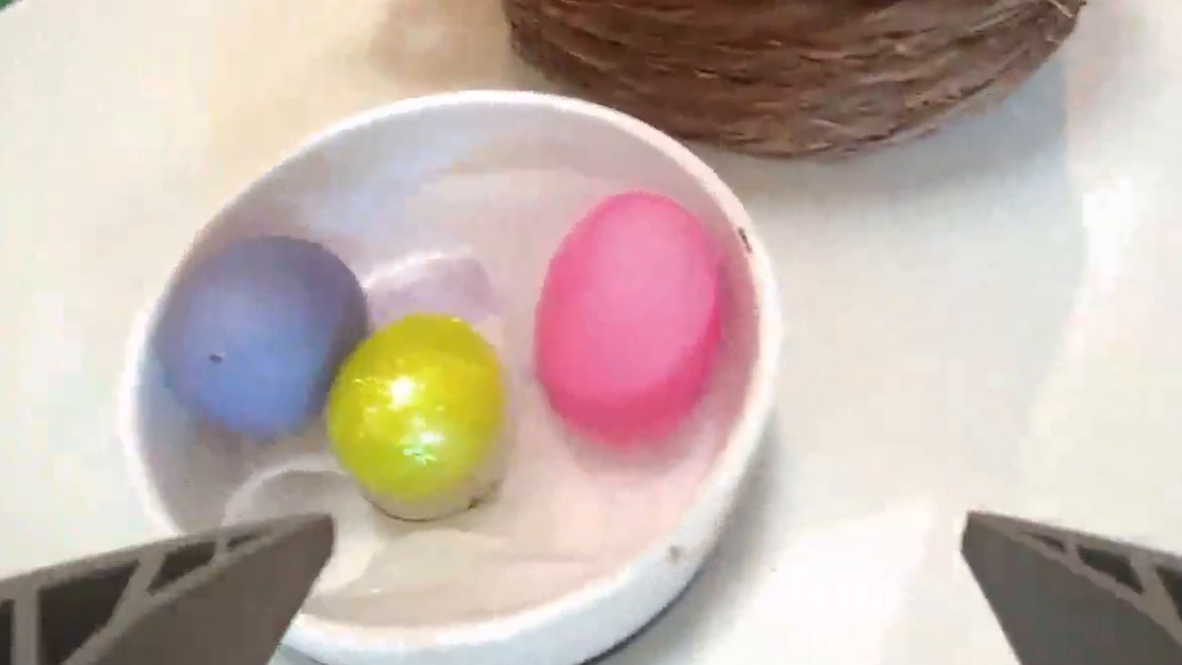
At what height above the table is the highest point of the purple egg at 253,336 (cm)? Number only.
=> 6.2
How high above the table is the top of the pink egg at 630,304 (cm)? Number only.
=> 5.8
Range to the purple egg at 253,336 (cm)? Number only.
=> 19.3
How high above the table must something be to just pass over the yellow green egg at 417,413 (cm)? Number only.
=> 5.4
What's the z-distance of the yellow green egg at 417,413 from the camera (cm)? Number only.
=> 19.0
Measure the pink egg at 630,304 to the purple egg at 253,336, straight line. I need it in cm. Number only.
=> 7.6
